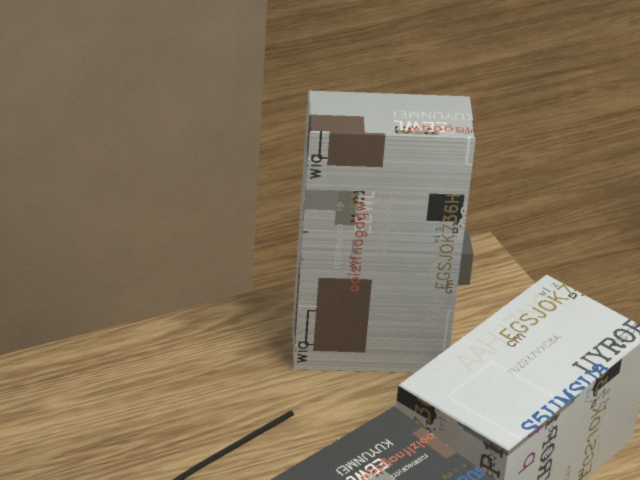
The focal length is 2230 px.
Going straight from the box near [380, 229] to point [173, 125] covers 0.50 m.
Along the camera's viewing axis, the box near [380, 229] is 1.21 m out.
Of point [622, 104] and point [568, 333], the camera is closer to point [568, 333].
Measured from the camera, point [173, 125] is 1.68 m away.
